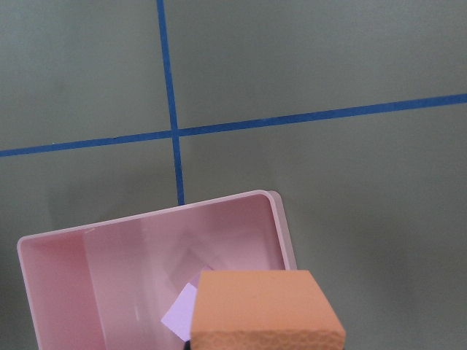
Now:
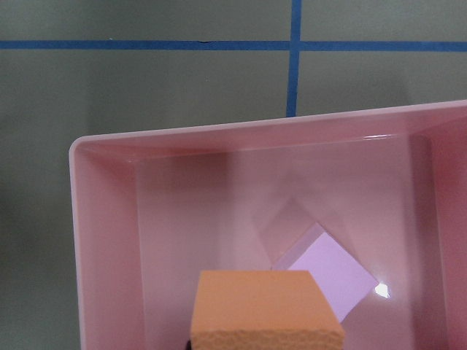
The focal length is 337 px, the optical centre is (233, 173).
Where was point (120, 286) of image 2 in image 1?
[76, 324]
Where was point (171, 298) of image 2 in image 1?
[119, 326]
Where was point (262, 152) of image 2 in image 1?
[163, 217]
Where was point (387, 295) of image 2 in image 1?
hidden
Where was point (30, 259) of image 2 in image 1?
[29, 304]
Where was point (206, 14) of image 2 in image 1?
[111, 117]
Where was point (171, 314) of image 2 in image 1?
[121, 337]
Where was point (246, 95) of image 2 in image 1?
[147, 174]
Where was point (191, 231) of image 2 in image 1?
[125, 278]
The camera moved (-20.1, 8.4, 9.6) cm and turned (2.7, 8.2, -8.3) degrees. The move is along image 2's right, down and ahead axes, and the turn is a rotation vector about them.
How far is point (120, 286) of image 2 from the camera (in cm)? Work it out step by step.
In image 1: (76, 324)
Lens distortion: small
With the camera's turn undone = (76, 324) rotated by (-2.7, -8.2, 8.3) degrees = (-16, 327)
Disparity in x = -16 - 120 = -136 px
Pixels from centre = -16 - 233 = -249 px
Depth = (focal length · move right - pixels from centre · move ahead) / disparity = (337 · (-20.1) - (-249) · 9.6) / (-136) = (-6773.7 - (-2390.4)) / (-136) = -4383.3 / (-136) = 32.2 cm
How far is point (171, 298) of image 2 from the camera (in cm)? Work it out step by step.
In image 1: (119, 326)
Lens distortion: small
With the camera's turn undone = (119, 326) rotated by (-2.7, -8.2, 8.3) degrees = (34, 333)
Disparity in x = 34 - 171 = -137 px
Pixels from centre = 34 - 233 = -199 px
Depth = (focal length · move right - pixels from centre · move ahead) / disparity = (337 · (-20.1) - (-199) · 9.6) / (-137) = (-6773.7 - (-1910.4)) / (-137) = -4863.3 / (-137) = 35.5 cm
